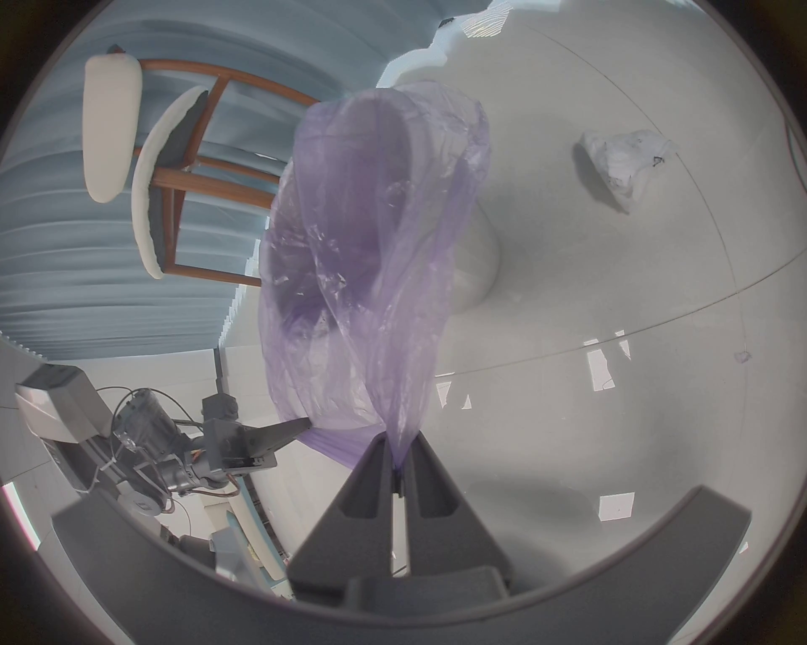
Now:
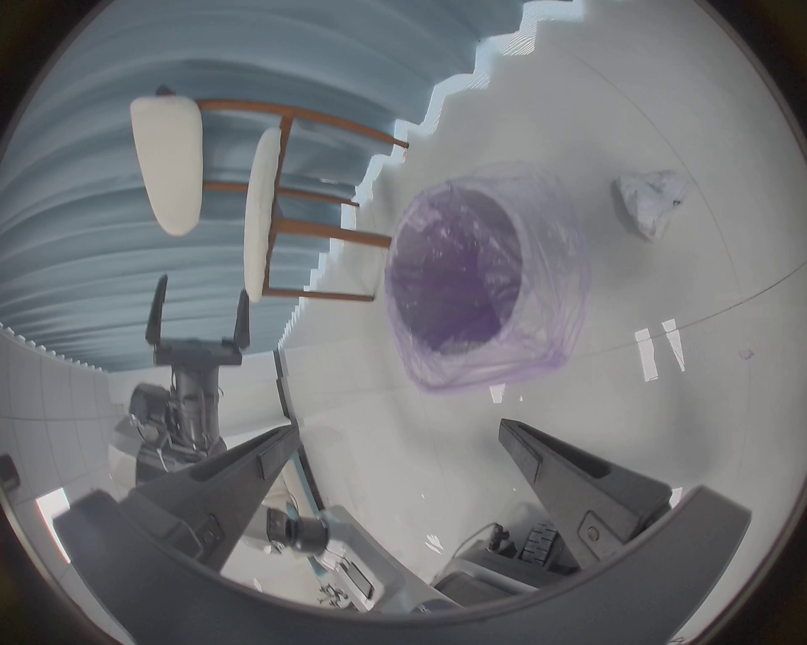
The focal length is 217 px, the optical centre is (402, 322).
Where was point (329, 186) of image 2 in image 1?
[266, 161]
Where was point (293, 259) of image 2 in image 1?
[225, 243]
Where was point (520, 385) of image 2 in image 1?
[452, 397]
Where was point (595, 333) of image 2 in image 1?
[551, 331]
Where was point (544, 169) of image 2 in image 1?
[492, 134]
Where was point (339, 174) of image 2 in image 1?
[278, 150]
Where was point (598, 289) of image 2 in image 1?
[555, 273]
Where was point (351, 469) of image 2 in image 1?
[285, 481]
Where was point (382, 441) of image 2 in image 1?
[309, 453]
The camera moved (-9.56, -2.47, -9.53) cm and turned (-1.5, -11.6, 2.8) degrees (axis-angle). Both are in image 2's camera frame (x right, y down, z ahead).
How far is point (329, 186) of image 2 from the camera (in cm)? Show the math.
In image 1: (266, 161)
Lens distortion: too large to triangulate
Depth by eye ≈ 73.4 cm
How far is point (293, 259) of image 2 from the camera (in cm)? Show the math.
In image 1: (225, 243)
Lens distortion: too large to triangulate
Depth by eye ≈ 110.3 cm
